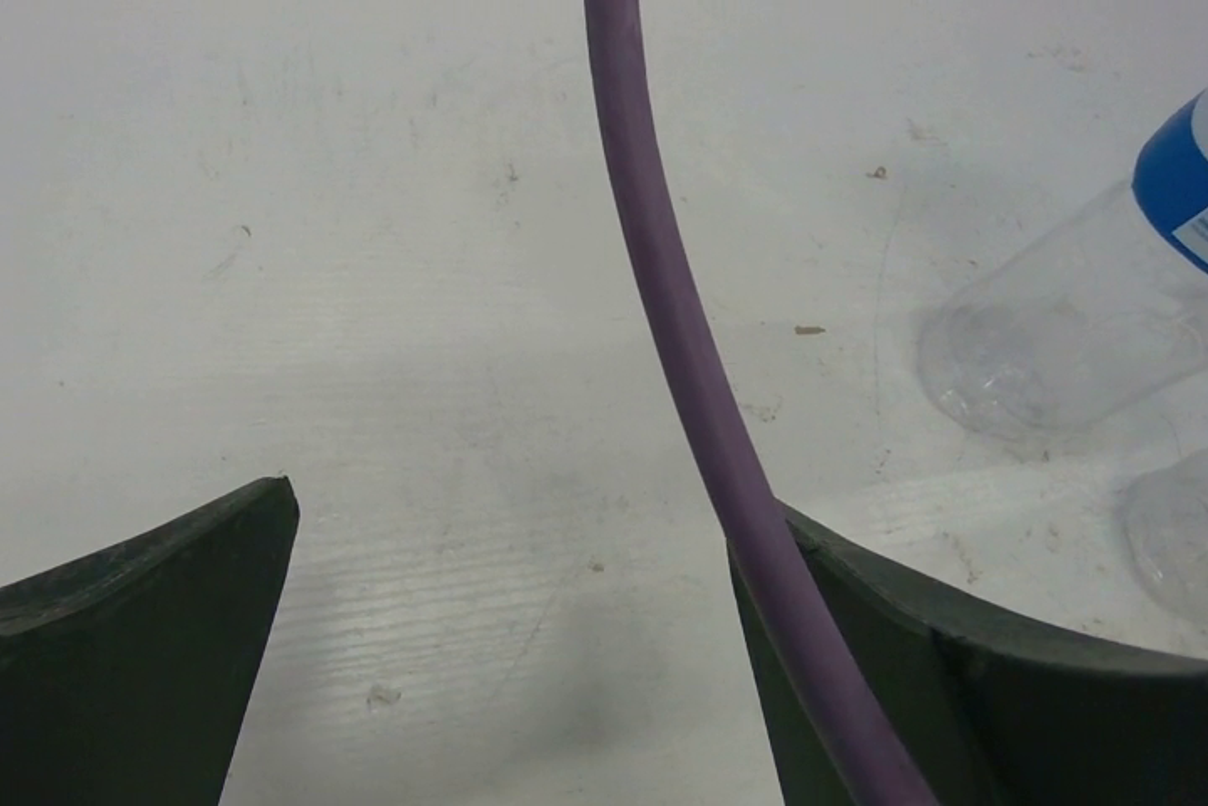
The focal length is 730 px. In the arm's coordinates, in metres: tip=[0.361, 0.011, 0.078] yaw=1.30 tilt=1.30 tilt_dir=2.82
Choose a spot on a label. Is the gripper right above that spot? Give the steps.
Label: at (1192, 168)
Going straight down, the gripper lands at: (468, 563)
Offset right in the image: about 0.157 m
Offset up in the image: about 0.080 m
Image right, in the arm's axes = (cos(yaw), sin(yaw)) = (cos(1.30), sin(1.30)) = (0.267, 0.964)
Image up, in the arm's axes = (-sin(yaw), cos(yaw)) = (-0.964, 0.267)
Move = offset right * image right + offset up * image up = 0.157 * (0.267, 0.964) + 0.080 * (-0.964, 0.267) = (-0.035, 0.173) m
New position = tip + move = (0.361, 0.011) + (-0.035, 0.173) = (0.326, 0.184) m
Distance to move = sqrt((-0.035)^2 + 0.173^2) = 0.177 m
Lined up (within 0.02 m)? 0.177 >= 0.02, so no
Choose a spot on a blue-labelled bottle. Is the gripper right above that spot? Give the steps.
Blue-labelled bottle: at (1108, 314)
Going straight down, the gripper lands at: (468, 563)
Offset right in the image: about 0.171 m
Offset up in the image: about 0.064 m
Image right, in the arm's axes = (cos(yaw), sin(yaw)) = (cos(1.30), sin(1.30)) = (0.267, 0.964)
Image up, in the arm's axes = (-sin(yaw), cos(yaw)) = (-0.964, 0.267)
Move = offset right * image right + offset up * image up = 0.171 * (0.267, 0.964) + 0.064 * (-0.964, 0.267) = (-0.016, 0.182) m
New position = tip + move = (0.361, 0.011) + (-0.016, 0.182) = (0.345, 0.193) m
Distance to move = sqrt((-0.016)^2 + 0.182^2) = 0.183 m
Lined up (within 0.02 m)? 0.183 >= 0.02, so no
